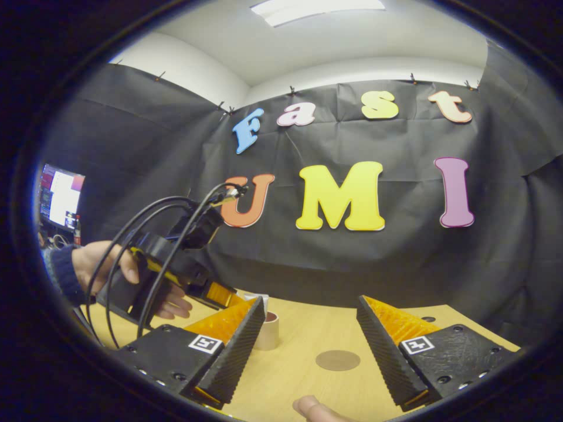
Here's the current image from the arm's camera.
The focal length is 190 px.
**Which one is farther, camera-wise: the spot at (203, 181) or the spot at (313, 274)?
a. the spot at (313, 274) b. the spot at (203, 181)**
b

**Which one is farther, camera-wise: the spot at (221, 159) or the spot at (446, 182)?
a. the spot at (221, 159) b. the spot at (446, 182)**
a

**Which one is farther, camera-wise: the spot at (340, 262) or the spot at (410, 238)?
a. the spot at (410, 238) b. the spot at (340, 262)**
b

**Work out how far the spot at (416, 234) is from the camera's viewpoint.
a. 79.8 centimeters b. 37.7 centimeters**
b

